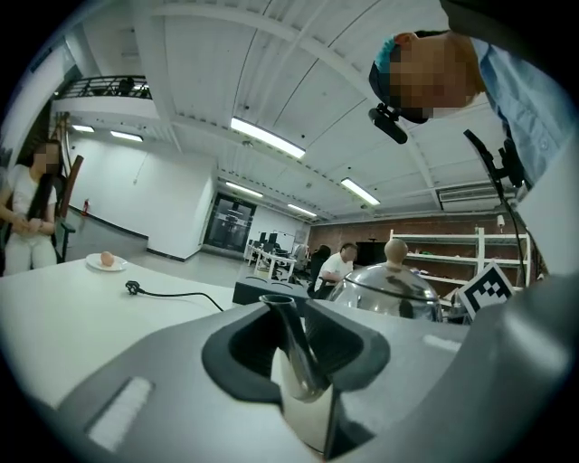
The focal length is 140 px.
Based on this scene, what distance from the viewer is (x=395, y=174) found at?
2.17m

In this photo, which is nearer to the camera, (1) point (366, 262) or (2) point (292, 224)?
(1) point (366, 262)

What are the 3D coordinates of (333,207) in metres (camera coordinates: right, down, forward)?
(1.513, -0.951, 4.779)

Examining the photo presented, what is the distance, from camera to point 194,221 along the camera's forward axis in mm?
3068

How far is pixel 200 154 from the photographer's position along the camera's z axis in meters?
2.94

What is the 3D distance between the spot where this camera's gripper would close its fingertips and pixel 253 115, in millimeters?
2594

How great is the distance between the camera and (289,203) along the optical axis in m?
4.83

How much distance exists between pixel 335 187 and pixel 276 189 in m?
2.04

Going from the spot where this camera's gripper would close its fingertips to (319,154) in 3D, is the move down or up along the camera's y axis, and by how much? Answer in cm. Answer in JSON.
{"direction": "up", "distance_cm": 158.1}

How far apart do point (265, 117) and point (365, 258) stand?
4154mm

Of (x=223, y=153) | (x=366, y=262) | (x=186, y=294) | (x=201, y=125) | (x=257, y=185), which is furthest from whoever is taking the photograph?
(x=257, y=185)

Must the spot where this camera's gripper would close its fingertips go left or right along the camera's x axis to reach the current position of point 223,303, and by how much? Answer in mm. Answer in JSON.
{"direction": "left", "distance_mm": 224}

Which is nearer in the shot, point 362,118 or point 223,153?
point 362,118

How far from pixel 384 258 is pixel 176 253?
5.31 meters

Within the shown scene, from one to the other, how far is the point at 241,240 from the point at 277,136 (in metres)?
3.87

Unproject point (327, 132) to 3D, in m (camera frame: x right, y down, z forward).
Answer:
(0.555, -1.584, 1.819)

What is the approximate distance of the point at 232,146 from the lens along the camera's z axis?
2.63 m

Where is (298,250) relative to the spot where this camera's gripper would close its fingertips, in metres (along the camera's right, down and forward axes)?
(0.189, 0.449, 3.872)

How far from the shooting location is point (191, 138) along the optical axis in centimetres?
240.1

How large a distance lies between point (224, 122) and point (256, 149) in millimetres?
780

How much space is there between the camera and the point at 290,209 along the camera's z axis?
201.62 inches

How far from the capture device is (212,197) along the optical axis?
4.20 metres

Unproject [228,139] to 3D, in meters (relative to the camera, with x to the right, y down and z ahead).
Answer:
(-1.181, -1.774, 2.150)

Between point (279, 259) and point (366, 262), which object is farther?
point (366, 262)

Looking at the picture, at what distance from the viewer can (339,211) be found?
4846mm

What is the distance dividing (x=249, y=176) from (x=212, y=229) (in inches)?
86.56

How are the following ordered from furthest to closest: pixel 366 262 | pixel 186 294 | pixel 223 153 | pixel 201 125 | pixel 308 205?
pixel 308 205 > pixel 366 262 > pixel 223 153 > pixel 201 125 > pixel 186 294
